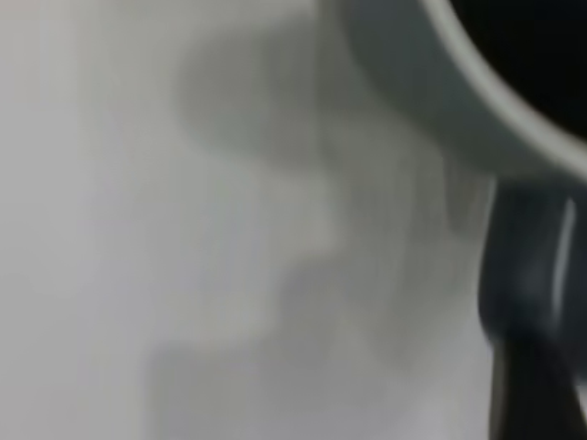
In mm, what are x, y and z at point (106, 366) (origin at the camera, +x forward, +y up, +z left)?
(221, -36, 46)

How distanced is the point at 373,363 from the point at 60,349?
3.01 inches

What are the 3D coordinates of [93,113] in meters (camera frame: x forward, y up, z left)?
(0.208, 0.025, 0.046)

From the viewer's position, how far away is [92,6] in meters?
0.203

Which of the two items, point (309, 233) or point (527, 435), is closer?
point (527, 435)

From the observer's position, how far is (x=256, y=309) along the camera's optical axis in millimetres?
216

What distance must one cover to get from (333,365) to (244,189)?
4.9 cm

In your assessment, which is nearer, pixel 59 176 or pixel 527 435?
pixel 527 435

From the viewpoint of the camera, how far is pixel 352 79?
20.5 cm

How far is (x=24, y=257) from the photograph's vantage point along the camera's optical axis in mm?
218

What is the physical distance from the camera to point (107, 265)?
0.708 feet

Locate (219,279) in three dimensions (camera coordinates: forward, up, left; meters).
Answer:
(0.215, -0.014, 0.018)

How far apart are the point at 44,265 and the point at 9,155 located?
0.090ft

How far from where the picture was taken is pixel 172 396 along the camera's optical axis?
222 mm

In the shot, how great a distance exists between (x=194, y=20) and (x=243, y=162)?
3.4cm

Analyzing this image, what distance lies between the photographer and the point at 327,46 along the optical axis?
0.204 metres

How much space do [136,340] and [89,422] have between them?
24 millimetres

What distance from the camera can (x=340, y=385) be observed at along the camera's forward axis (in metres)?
0.219

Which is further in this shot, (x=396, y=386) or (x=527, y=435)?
(x=396, y=386)

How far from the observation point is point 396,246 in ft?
0.690

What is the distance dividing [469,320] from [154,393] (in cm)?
8.0
